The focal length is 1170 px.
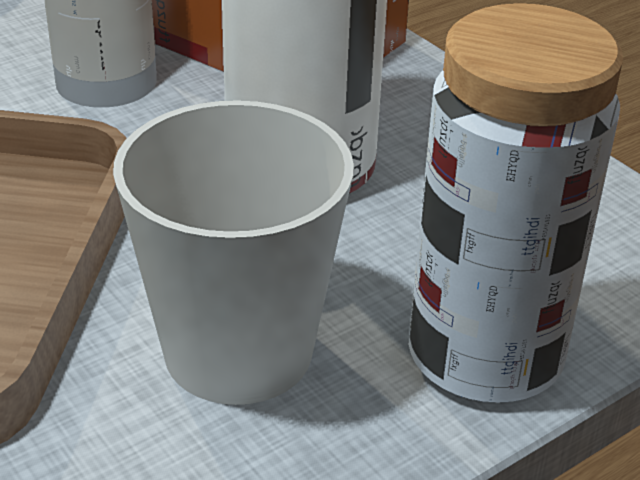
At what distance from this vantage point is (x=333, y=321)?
0.467 m

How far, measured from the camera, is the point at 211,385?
42.4 cm

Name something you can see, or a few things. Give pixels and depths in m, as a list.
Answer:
- cup (235,281): 0.381 m

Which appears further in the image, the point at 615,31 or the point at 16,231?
the point at 615,31

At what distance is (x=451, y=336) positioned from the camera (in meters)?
0.415

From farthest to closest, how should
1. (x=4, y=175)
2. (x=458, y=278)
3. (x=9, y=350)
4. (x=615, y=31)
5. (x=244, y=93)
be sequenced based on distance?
1. (x=615, y=31)
2. (x=4, y=175)
3. (x=244, y=93)
4. (x=9, y=350)
5. (x=458, y=278)

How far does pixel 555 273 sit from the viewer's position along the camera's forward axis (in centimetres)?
39.3

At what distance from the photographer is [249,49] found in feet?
1.576

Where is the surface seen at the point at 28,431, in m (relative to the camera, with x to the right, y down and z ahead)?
(-0.104, 0.068, 0.417)

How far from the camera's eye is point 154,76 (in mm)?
602

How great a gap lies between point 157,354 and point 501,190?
0.156 meters

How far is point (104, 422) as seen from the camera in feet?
1.384

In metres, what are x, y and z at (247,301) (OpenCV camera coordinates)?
(-0.024, 0.020, 0.389)

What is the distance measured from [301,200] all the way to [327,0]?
0.272 feet

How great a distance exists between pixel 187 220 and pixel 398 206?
0.121 m

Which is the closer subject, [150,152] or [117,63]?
[150,152]

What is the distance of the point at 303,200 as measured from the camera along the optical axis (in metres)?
0.436

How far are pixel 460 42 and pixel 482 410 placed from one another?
0.463 feet
